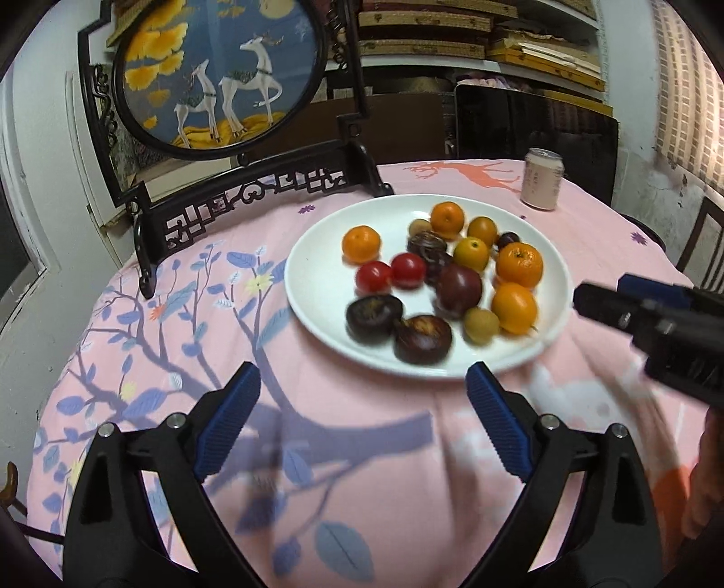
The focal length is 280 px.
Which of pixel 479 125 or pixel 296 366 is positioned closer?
pixel 296 366

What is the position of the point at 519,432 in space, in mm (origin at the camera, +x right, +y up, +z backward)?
(48, -44, -67)

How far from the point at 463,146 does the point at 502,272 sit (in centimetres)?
95.9

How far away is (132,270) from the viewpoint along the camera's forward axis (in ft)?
1.11

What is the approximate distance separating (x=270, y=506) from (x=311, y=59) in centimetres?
49.4

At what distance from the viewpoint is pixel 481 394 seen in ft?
0.31

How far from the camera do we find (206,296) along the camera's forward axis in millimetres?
270

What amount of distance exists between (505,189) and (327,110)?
0.82 m

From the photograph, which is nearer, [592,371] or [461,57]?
[592,371]

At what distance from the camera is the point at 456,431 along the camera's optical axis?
148mm

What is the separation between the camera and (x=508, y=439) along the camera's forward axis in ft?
0.23

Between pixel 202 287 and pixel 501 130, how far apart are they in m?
1.15

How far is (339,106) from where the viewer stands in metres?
0.92

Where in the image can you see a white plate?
[316,312]

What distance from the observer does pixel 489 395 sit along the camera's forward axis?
8.9cm

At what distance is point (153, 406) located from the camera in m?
0.17

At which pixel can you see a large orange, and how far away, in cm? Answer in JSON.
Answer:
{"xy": [519, 265], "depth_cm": 20.8}

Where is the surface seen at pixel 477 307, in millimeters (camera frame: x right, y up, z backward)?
(86, -16, -195)

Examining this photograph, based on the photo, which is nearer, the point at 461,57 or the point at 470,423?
the point at 470,423

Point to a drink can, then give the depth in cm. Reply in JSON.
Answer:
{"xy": [541, 179], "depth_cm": 33.1}
